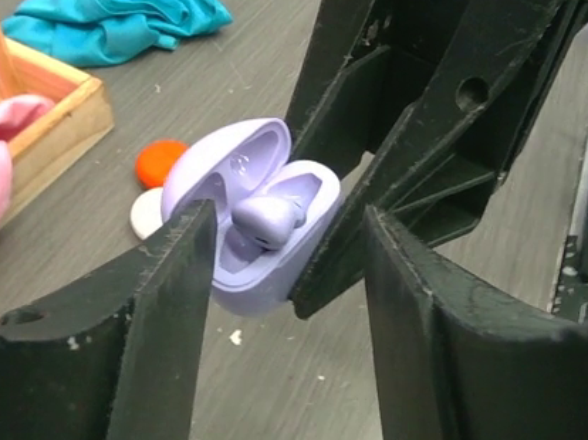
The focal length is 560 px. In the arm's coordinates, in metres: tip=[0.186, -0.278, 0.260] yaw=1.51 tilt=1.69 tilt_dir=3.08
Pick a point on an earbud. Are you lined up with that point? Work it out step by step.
Earbud: at (267, 220)
Going straight down, the gripper lands at: (286, 214)
Error right in the image ≈ -0.005 m
Error up in the image ≈ -0.004 m
Image right, in the arm's axes = (cos(yaw), sin(yaw)) = (cos(1.51), sin(1.51)) = (0.061, 0.998)
Image up, in the arm's axes = (-sin(yaw), cos(yaw)) = (-0.998, 0.061)
Move = error right × image right + error up × image up = -0.005 × (0.061, 0.998) + (-0.004) × (-0.998, 0.061) = (0.004, -0.005) m
New position = tip + move = (0.186, -0.278) + (0.004, -0.005) = (0.190, -0.283) m
Distance to move = √(0.004² + (-0.005)²) = 0.006 m
Lined up (within 0.02 m)? 0.006 < 0.02, so yes
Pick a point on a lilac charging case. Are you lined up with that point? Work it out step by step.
Lilac charging case: at (239, 162)
Going straight down, the gripper lands at: (286, 214)
Error right in the image ≈ -0.014 m
Error up in the image ≈ 0.012 m
Image right, in the arm's axes = (cos(yaw), sin(yaw)) = (cos(1.51), sin(1.51)) = (0.061, 0.998)
Image up, in the arm's axes = (-sin(yaw), cos(yaw)) = (-0.998, 0.061)
Move = error right × image right + error up × image up = -0.014 × (0.061, 0.998) + 0.012 × (-0.998, 0.061) = (-0.013, -0.013) m
New position = tip + move = (0.186, -0.278) + (-0.013, -0.013) = (0.173, -0.291) m
Distance to move = √((-0.013)² + (-0.013)²) = 0.018 m
Lined up (within 0.02 m)? 0.018 < 0.02, so yes
